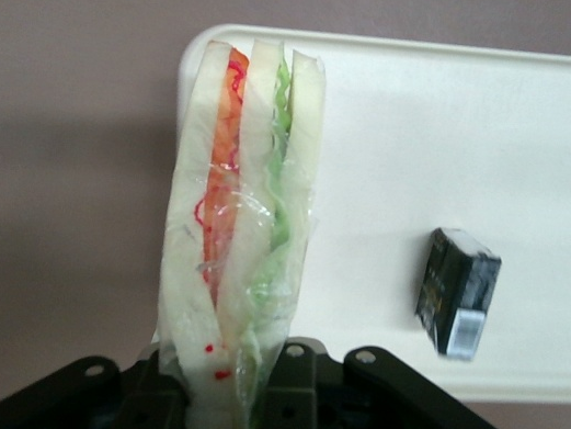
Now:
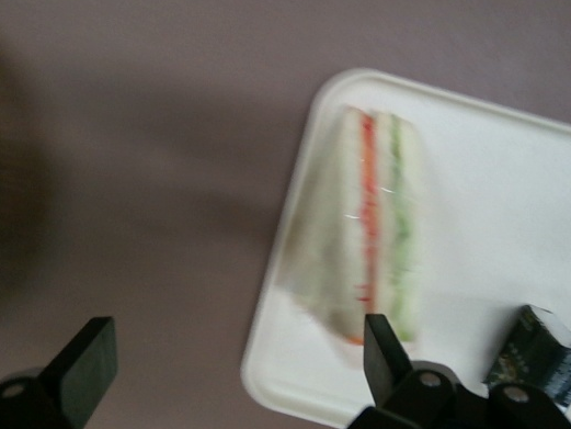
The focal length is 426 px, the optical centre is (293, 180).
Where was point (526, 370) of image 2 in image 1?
[443, 288]
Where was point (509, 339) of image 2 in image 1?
[428, 265]
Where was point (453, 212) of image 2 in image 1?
[345, 152]
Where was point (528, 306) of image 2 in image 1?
[439, 229]
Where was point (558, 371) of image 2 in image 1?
[469, 280]
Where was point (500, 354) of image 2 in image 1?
[423, 282]
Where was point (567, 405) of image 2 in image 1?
[484, 310]
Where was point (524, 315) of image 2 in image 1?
[436, 238]
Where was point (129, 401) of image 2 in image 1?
hidden
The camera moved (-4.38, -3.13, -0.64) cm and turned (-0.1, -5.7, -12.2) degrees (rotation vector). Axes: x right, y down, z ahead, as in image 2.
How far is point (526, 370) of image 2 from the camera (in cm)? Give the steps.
In image 1: (443, 288)
Lens distortion: small
Without the rotation = (443, 288) rotated by (0.1, 5.7, 12.2) degrees = (464, 326)
Parallax in x = 464 - 526 = -62 px
Pixels from centre = 464 - 293 = 171 px
Depth = (focal length * move right - pixels from centre * move ahead) / parallax = (426 * (-4.38) - 171 * (-0.64)) / (-62) = (-1865.88 - (-109.44)) / (-62) = -1756.44 / (-62) = 28.3 cm
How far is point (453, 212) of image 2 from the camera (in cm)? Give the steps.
In image 1: (345, 152)
Lens distortion: small
Without the rotation = (345, 152) rotated by (0.1, 5.7, 12.2) degrees = (393, 167)
Parallax in x = 393 - 453 = -60 px
Pixels from centre = 393 - 293 = 100 px
Depth = (focal length * move right - pixels from centre * move ahead) / parallax = (426 * (-4.38) - 100 * (-0.64)) / (-60) = (-1865.88 - (-64)) / (-60) = -1801.88 / (-60) = 30.0 cm
